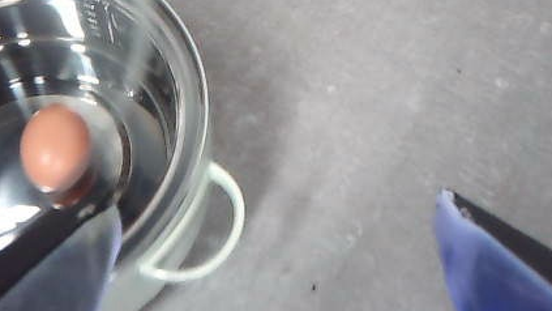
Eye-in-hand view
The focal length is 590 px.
Along the gripper's pointing direction, the brown egg lies ahead of the fingertips by 22.1 centimeters.
In the left-right direction, the brown egg is displaced from the claw by 14.1 centimeters to the left.
